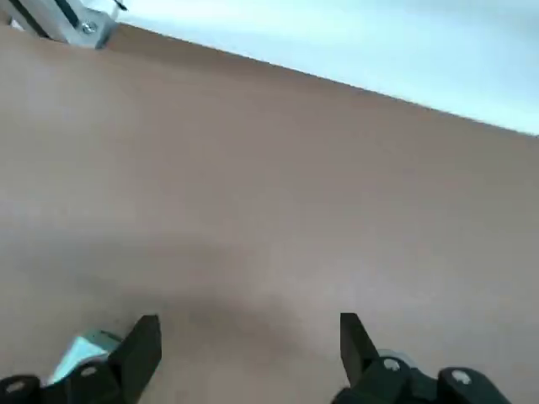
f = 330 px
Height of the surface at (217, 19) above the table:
0.025 metres.
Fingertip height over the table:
0.095 metres.
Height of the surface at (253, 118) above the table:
0.000 metres.
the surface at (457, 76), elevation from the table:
0.022 metres.
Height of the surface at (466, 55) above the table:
0.040 metres.
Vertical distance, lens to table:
0.259 metres.
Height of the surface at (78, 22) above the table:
0.019 metres.
